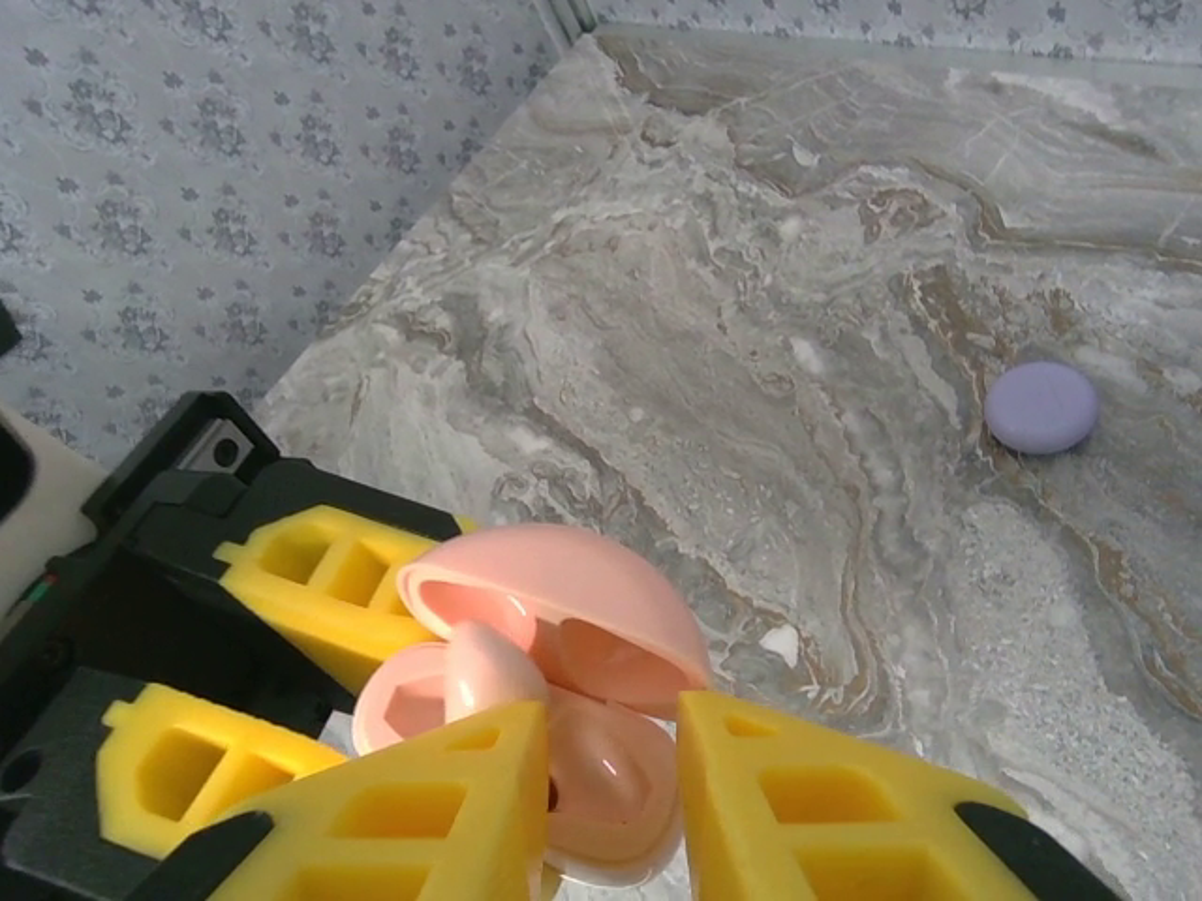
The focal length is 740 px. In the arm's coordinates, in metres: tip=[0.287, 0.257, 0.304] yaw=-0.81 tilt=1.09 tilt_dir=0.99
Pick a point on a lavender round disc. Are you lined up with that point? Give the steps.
Lavender round disc: at (1041, 408)
Going straight down, the gripper lands at: (631, 740)
Gap right in the picture ≈ 0.123 m
Gap up in the picture ≈ 0.195 m
Picture right, in the arm's axes = (cos(yaw), sin(yaw)) = (cos(-0.81), sin(-0.81)) = (0.689, -0.724)
Picture up, in the arm's axes = (-sin(yaw), cos(yaw)) = (0.724, 0.689)
Move = gap right × picture right + gap up × picture up = 0.123 × (0.689, -0.724) + 0.195 × (0.724, 0.689) = (0.226, 0.045) m
Goal = tip + move = (0.287, 0.257) + (0.226, 0.045) = (0.513, 0.302) m
Distance to move = √(0.226² + 0.045²) = 0.230 m
Lined up (within 0.02 m)? 0.230 ≥ 0.02, so no
